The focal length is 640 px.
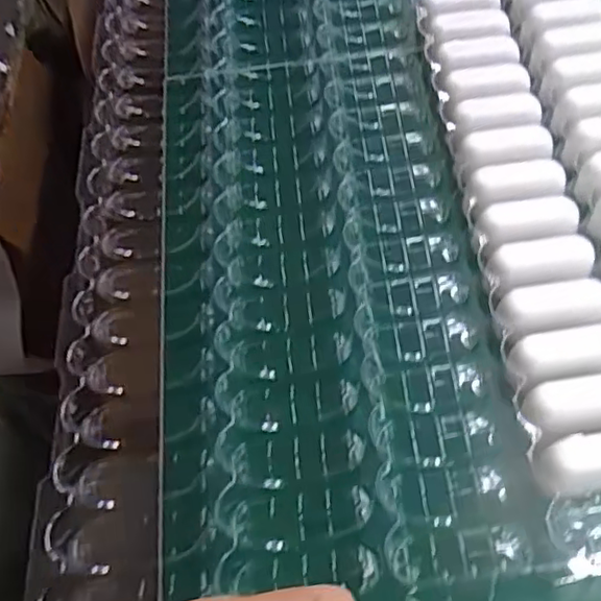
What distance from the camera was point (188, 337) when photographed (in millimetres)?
375

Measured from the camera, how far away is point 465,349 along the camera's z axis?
0.35 metres

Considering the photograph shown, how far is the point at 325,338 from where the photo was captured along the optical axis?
1.207 feet

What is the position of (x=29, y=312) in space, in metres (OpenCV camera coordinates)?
(-0.395, 0.025, 1.052)

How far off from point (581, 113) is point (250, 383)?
273 mm

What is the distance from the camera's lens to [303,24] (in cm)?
51.2

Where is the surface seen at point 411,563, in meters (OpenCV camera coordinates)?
(0.054, 0.127, 0.294)

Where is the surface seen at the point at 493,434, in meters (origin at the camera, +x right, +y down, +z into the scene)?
(0.103, 0.071, 0.322)

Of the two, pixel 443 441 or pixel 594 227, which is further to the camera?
pixel 594 227

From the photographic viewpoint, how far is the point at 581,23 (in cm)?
45.4

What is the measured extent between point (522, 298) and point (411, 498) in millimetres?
123

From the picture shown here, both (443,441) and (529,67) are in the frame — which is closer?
(443,441)

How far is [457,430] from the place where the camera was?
326 millimetres

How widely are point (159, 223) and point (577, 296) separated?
0.849 ft

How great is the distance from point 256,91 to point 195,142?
0.213 ft

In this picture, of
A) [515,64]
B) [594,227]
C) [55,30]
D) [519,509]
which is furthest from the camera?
[55,30]

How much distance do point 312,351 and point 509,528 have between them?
0.471ft

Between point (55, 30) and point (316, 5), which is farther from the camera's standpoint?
point (55, 30)

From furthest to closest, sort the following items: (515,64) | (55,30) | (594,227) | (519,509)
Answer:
1. (55,30)
2. (515,64)
3. (594,227)
4. (519,509)

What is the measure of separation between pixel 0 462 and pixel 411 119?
760 millimetres

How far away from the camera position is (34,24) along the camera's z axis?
1274mm

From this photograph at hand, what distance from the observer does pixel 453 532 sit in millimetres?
293

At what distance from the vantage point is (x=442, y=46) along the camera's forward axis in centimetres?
45.3
